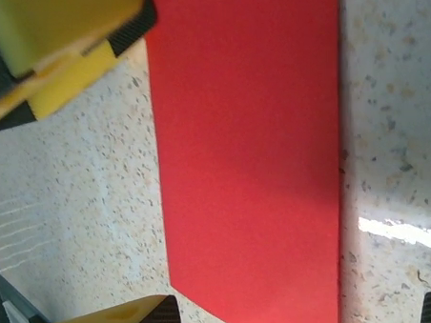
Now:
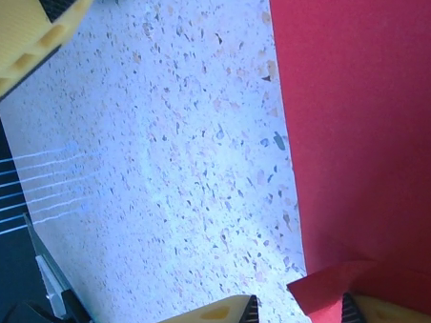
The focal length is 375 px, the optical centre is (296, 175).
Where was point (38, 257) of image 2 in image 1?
[5, 303]
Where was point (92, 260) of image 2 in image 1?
[51, 264]
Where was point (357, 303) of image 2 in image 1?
on the gripper
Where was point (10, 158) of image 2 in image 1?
out of view
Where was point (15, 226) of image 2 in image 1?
out of view
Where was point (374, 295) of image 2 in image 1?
on the gripper
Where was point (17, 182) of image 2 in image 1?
out of view
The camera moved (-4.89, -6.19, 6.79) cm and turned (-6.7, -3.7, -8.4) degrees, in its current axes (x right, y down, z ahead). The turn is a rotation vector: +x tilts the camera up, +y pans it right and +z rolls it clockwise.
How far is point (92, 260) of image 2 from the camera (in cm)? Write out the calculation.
Same point in image 1: (51, 264)
Lens distortion: small
Corrected for the turn = (51, 264) rotated by (6.7, 3.7, 8.4) degrees = (81, 184)
Disparity in y = 184 - 260 = -76 px
Pixels from centre = 184 - 175 = 9 px
Depth = (focal length * move down - pixels from centre * move ahead) / disparity = (375 * (-6.19) - 9 * 6.79) / (-76) = (-2321.25 - 61.11) / (-76) = -2382.36 / (-76) = 31.3 cm
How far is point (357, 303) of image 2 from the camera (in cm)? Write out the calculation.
Same point in image 1: it moves with the camera, so can't triangulate
Depth by eye ~ 8.2 cm
